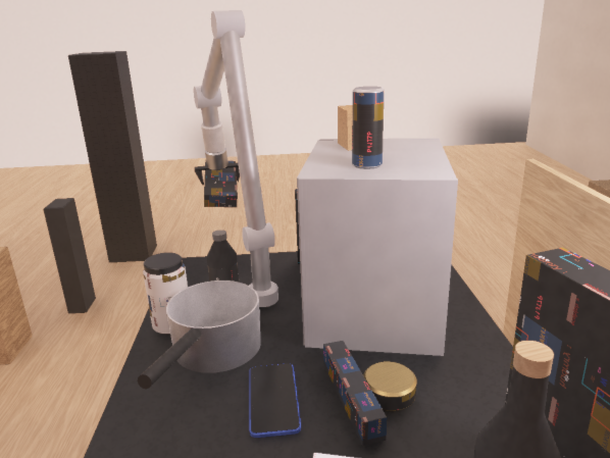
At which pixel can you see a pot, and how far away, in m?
(211, 341), 0.865 m

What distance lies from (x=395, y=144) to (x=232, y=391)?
573 mm

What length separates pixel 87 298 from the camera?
249.8 centimetres

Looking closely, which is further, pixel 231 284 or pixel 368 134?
pixel 231 284

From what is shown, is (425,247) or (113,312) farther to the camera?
(113,312)

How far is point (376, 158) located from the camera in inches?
33.85

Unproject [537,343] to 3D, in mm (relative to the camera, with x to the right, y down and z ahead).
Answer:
(204, 100, 445)

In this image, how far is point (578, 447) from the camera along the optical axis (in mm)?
566

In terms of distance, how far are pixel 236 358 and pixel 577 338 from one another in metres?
0.557

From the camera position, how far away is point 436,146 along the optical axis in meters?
1.003

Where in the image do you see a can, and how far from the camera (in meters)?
(392,385), 0.796 meters

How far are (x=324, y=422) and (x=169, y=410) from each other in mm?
250

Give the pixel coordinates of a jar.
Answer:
(162, 286)

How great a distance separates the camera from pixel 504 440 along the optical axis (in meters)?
0.455

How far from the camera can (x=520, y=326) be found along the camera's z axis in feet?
2.051

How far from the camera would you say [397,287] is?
2.875 feet

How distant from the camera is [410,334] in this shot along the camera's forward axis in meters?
0.908

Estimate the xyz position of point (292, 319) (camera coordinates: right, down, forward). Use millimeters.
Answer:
(-26, 188, 1042)

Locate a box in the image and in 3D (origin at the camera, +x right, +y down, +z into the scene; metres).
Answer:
[355, 394], at (0.077, 0.250, 0.766)

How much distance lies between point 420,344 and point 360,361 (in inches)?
4.47

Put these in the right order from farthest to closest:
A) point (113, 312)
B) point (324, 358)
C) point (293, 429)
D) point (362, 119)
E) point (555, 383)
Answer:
1. point (113, 312)
2. point (324, 358)
3. point (362, 119)
4. point (293, 429)
5. point (555, 383)
